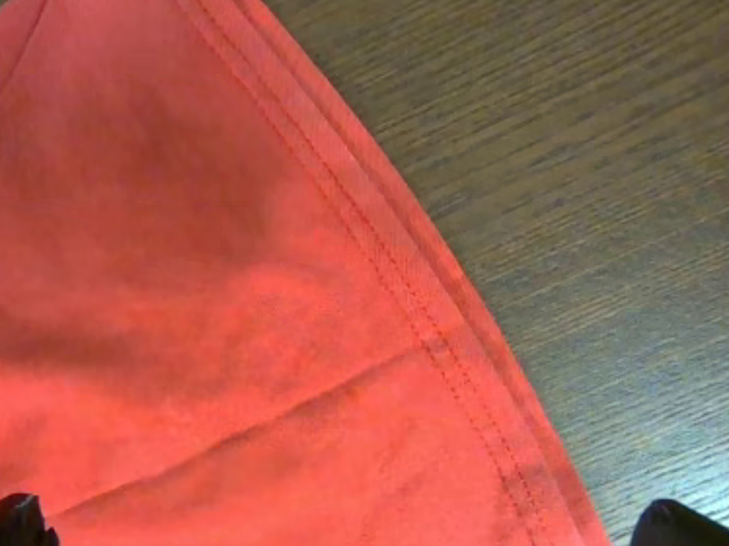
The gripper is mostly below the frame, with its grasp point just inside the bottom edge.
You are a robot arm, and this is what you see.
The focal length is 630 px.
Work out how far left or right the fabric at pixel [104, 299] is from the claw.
To be in line with the fabric at pixel [104, 299], the fingertips should slide 7.5 cm left.
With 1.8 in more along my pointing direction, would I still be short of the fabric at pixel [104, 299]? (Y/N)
Y
